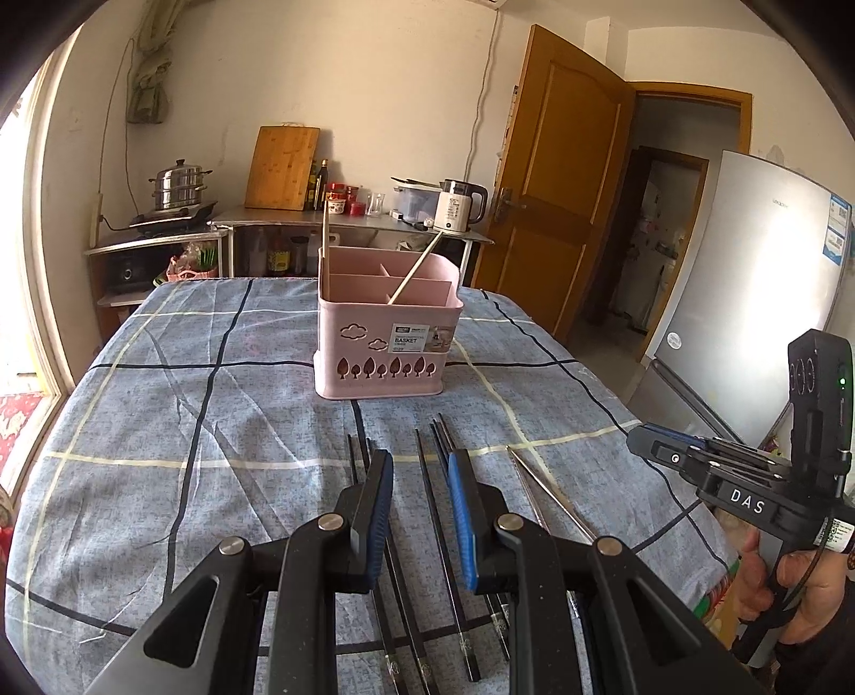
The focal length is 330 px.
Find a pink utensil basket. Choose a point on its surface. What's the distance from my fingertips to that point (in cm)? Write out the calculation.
Where the fingertips would meet: at (423, 460), depth: about 13.1 cm
Pink utensil basket: at (382, 348), depth: about 33.5 cm
Ahead = object depth - fingertip depth = 33.5 - 13.1 = 20.4 cm
Right of the fingertips: about -4.2 cm
Down from the fingertips: about -6.1 cm
Total distance = sqrt(ahead^2 + right^2 + down^2) = sqrt(20.4^2 + (-4.2)^2 + (-6.1)^2) = 21.7 cm
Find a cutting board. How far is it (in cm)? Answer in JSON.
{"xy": [284, 169], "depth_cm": 125.4}
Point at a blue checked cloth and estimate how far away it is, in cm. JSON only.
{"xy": [187, 428], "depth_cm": 25.5}
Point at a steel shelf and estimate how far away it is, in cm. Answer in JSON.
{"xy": [348, 222], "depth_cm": 124.2}
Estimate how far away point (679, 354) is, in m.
0.793
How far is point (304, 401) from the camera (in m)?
0.322
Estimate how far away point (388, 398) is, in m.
0.367
